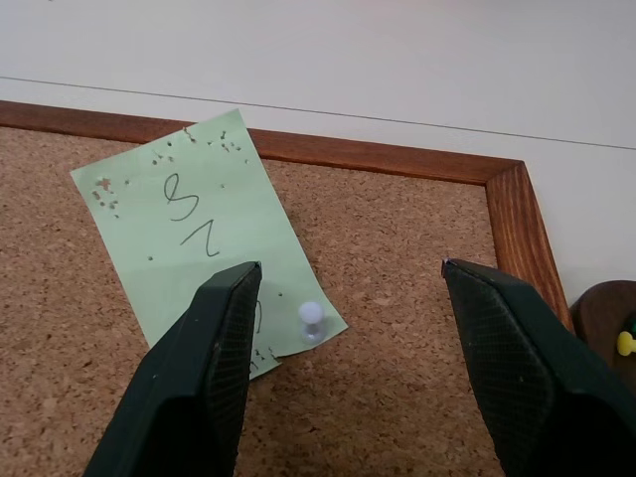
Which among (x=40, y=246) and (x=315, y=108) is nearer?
(x=40, y=246)

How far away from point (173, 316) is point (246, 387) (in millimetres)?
36

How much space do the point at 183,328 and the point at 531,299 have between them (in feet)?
0.217

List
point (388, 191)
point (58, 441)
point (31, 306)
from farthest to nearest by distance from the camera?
point (388, 191) > point (31, 306) > point (58, 441)

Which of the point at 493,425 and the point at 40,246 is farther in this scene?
the point at 40,246

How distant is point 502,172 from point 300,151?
0.085m

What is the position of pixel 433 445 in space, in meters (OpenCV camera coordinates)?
(0.029, 0.050, 0.094)

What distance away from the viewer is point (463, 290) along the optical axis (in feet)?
0.320

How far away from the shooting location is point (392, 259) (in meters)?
0.132

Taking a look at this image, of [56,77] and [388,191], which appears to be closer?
[388,191]

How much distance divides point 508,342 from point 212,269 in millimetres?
82

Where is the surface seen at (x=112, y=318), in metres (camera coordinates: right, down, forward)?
(-0.060, 0.024, 0.116)

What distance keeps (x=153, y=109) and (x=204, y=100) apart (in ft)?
0.091

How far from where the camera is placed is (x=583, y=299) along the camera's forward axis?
12.2cm

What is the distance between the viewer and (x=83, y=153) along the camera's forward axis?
0.169 meters

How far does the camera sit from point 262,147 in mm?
170

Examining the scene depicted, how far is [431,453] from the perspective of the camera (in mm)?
93

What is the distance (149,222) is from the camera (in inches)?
4.64

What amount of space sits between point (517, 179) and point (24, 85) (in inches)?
10.55

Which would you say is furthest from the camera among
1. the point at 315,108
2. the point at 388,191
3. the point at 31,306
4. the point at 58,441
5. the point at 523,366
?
the point at 315,108

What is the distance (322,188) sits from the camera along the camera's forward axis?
156mm

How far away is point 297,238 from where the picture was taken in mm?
125

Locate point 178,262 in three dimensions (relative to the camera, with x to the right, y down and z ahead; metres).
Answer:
(-0.040, 0.007, 0.117)
